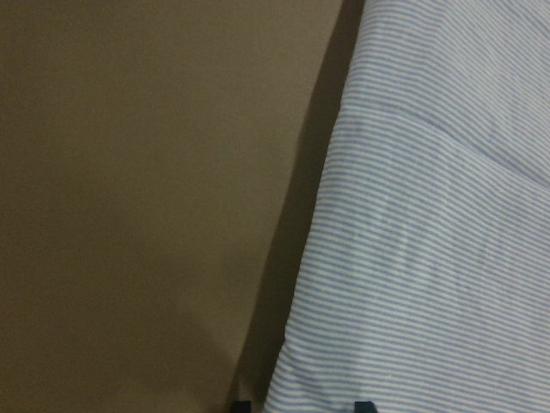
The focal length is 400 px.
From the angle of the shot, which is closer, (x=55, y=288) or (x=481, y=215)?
(x=55, y=288)

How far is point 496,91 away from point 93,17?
0.184m

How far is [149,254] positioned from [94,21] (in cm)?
8.8

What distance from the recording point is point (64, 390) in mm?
135

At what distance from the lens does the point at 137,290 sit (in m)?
0.144

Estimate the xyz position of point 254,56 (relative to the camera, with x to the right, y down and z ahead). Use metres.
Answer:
(-0.008, -0.063, 0.164)

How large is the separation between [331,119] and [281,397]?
113 millimetres

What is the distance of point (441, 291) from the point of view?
0.171m

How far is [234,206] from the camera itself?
15.7cm

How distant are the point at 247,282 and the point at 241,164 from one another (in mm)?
47

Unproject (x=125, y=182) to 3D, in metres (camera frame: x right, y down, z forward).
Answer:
(-0.055, -0.009, 0.146)

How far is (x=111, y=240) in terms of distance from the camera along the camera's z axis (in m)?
0.143

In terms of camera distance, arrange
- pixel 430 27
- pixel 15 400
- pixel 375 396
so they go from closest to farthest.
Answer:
1. pixel 15 400
2. pixel 375 396
3. pixel 430 27

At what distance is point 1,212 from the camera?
0.133 meters

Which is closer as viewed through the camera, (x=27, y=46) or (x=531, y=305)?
(x=27, y=46)

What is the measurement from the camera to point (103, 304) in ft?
0.462

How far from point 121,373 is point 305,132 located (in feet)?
0.381

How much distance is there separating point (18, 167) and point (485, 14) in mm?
218

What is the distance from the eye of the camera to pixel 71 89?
14.3 centimetres

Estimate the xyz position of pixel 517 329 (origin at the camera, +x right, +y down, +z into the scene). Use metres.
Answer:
(0.114, 0.057, 0.187)

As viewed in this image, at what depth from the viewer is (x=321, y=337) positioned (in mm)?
149

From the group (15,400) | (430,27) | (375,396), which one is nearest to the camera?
(15,400)

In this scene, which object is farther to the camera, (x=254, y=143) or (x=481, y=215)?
(x=481, y=215)
